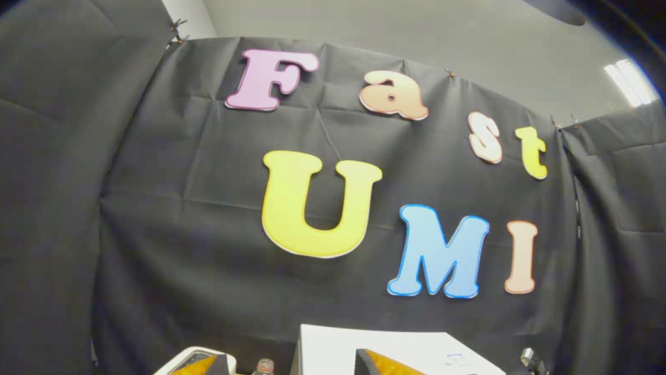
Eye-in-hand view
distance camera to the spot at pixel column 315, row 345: 0.474 m
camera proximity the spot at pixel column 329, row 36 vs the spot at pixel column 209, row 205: the spot at pixel column 209, row 205
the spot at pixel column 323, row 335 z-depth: 0.536 m
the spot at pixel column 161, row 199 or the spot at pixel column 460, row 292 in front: the spot at pixel column 161, row 199
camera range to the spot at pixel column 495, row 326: 0.783 m
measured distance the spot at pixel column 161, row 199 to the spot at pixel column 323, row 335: 0.633 m
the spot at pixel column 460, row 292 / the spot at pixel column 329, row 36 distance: 2.007 m
